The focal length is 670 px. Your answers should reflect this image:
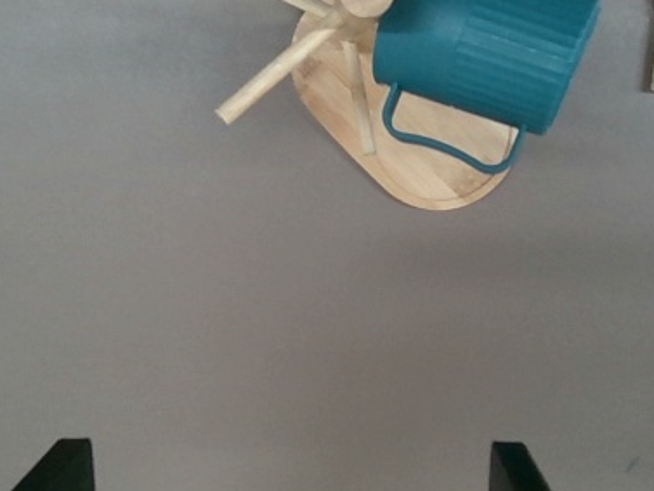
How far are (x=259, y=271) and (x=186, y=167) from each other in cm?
11.2

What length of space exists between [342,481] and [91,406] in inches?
9.83

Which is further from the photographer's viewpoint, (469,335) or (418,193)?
(469,335)

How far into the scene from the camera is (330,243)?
602 mm

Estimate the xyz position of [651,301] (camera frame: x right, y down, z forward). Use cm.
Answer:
(30.1, 5.1, 62.0)

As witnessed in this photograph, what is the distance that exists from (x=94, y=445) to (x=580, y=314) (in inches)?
18.61

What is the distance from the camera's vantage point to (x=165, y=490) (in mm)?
656

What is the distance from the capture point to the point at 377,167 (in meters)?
0.576

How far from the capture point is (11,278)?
0.604 meters

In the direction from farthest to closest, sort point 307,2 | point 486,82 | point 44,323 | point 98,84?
point 44,323
point 98,84
point 307,2
point 486,82

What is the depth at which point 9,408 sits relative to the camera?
0.633 m

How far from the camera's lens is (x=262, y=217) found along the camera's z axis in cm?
59.5

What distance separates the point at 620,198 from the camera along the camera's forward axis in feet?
1.958

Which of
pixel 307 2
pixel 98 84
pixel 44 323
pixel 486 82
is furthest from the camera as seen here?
pixel 44 323

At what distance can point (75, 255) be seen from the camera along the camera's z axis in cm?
60.0

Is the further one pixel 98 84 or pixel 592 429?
pixel 592 429

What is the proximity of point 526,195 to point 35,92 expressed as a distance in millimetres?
433

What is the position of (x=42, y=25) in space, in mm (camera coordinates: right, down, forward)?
(-237, -183, 554)

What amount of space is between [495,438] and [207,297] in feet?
1.004

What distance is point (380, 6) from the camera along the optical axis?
280mm

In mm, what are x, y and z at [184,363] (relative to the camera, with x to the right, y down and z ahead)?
(-131, 109, 626)

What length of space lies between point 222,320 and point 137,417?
0.417 ft

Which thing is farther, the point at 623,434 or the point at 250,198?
the point at 623,434
